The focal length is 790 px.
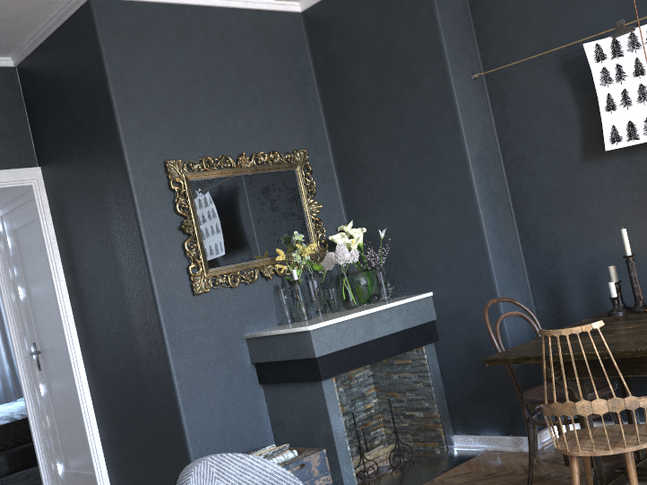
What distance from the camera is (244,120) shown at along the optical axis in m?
4.89

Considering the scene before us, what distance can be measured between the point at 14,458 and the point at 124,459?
2050 mm

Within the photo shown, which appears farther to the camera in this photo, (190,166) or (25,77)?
(25,77)

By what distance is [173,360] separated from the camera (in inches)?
170

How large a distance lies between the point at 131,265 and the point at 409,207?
1.69m

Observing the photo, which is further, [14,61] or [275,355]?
[14,61]

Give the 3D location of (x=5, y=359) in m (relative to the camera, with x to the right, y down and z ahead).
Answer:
(-3.69, 1.37, 9.29)

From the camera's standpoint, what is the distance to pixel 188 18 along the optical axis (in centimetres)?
476

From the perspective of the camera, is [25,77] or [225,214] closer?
[225,214]

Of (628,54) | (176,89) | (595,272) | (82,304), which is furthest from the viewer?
(82,304)

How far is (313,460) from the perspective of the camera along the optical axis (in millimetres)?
4070

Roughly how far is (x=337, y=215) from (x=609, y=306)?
1838 mm

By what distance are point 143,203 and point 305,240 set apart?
110 cm

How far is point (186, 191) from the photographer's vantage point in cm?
451

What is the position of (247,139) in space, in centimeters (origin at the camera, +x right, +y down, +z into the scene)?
(-46, -63, 489)

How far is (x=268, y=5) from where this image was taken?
515 centimetres

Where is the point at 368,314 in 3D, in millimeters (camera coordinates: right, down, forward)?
(256, 405, 4470)

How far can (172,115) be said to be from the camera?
4.57 metres

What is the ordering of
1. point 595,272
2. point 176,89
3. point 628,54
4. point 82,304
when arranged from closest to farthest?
point 628,54 → point 595,272 → point 176,89 → point 82,304

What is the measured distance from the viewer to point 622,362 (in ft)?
10.4

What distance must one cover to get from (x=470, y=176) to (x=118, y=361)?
2.34m

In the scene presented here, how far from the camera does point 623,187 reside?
13.6 ft

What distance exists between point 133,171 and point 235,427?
5.03ft
